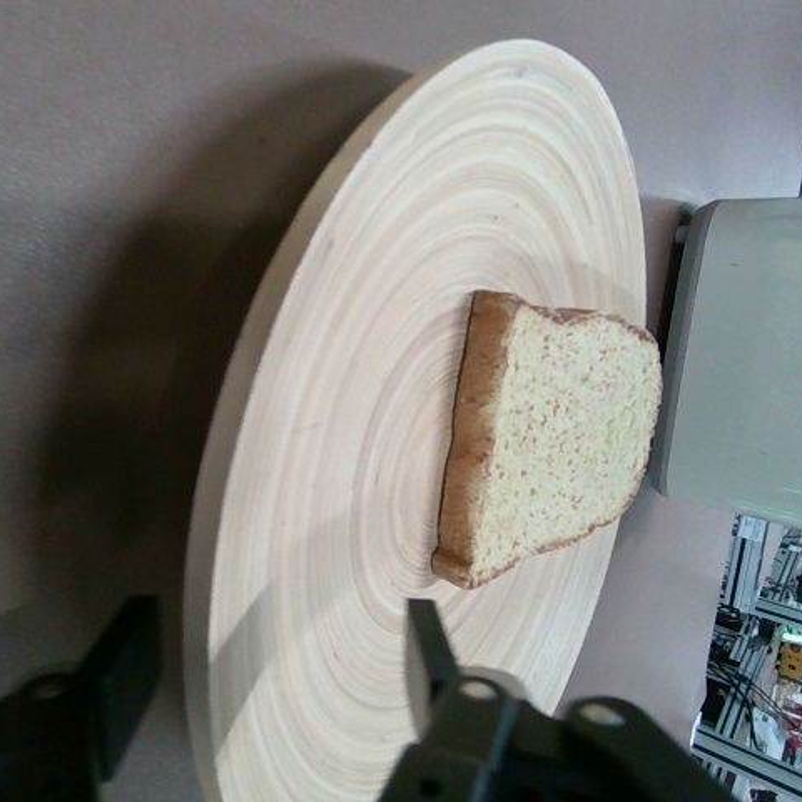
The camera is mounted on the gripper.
Operator: Which direction and how far sideways to align the fingertips with the toast? Use millimeters. Roughly is fine. Answer in JSON. Count right as positive.
Robot: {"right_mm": 109}
Operator: The plate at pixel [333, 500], left or right of the fingertips, and how much? Use millimeters. Roughly is fine. Answer in JSON. Positive means right.
Robot: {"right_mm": 14}
Operator: If the end effector travels 90 millimeters straight along where it's pointed, does it stop short of the plate? Answer in JSON.
Robot: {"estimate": false}
Operator: Looking through the wrist camera, do I go up or down to face the toast head-on? Answer in JSON.
Robot: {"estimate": "up"}
